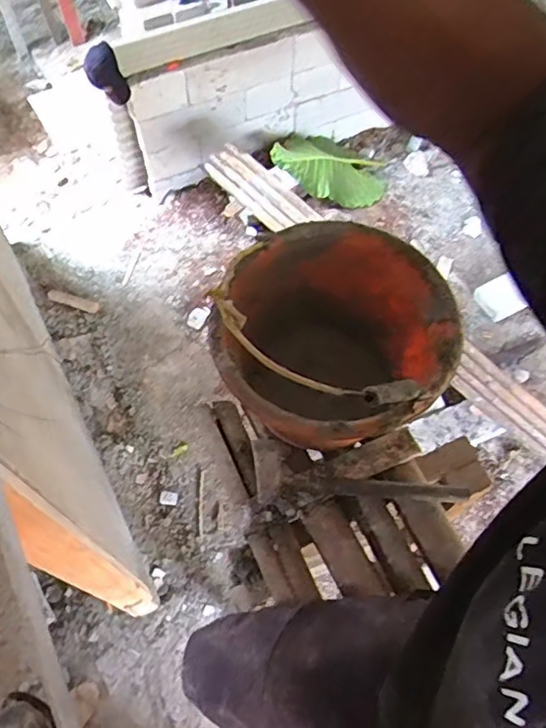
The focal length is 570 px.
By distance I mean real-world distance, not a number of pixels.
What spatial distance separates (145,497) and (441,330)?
1.985 metres

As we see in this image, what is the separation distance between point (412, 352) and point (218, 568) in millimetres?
1858

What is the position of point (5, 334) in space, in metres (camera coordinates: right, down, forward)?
(-0.688, -0.075, 1.455)

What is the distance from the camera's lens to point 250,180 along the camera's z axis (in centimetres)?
252.5

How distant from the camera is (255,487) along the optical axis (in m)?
0.739

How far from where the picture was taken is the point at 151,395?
269.2 centimetres

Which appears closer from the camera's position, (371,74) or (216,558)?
(371,74)

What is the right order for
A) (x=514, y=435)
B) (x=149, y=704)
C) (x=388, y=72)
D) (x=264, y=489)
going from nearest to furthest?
(x=388, y=72) → (x=264, y=489) → (x=149, y=704) → (x=514, y=435)

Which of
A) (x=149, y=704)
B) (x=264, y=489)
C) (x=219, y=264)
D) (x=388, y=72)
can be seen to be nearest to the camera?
(x=388, y=72)

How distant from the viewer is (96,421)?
2524 mm

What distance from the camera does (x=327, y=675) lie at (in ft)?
1.855

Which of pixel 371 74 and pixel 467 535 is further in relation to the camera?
pixel 467 535

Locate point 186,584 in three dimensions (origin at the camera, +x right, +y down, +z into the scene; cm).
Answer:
(-34.9, 88.7, 228.2)

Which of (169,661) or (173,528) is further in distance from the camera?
(173,528)

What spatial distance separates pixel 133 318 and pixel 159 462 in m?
0.741

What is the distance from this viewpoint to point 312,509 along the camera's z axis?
2.390 ft

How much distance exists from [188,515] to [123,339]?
90.3 cm

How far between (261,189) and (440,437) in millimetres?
1373

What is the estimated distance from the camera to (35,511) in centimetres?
98.2

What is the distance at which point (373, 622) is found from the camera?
60.4 centimetres

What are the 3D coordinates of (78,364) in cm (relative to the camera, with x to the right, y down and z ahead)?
(-89.1, 0.2, 259.6)

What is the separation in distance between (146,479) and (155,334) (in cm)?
73.3

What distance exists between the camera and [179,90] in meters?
2.648
